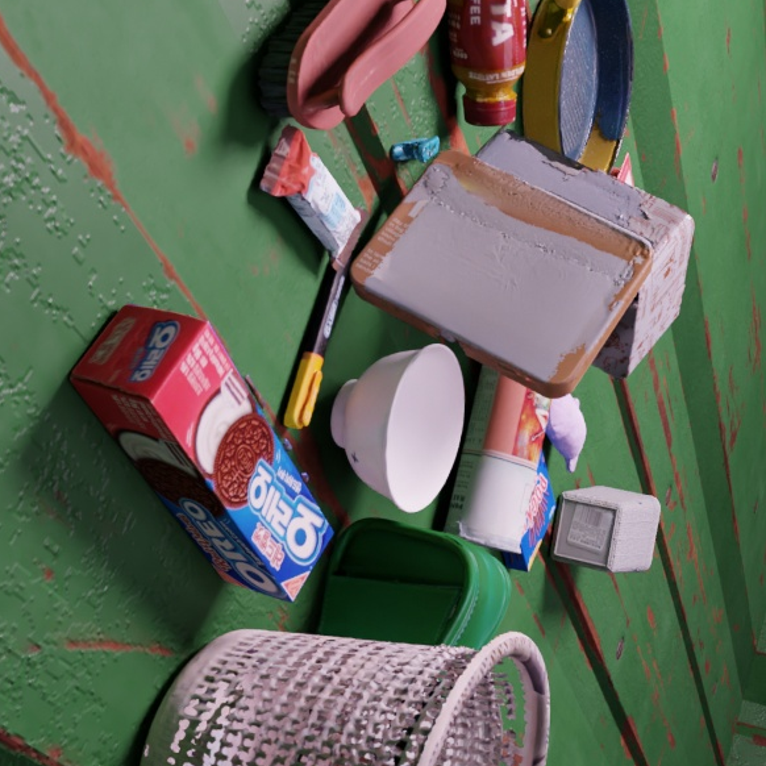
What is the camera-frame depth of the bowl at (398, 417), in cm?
84.8
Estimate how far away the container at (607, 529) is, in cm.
135.7
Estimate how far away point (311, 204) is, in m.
0.740
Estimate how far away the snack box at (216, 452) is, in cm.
67.6
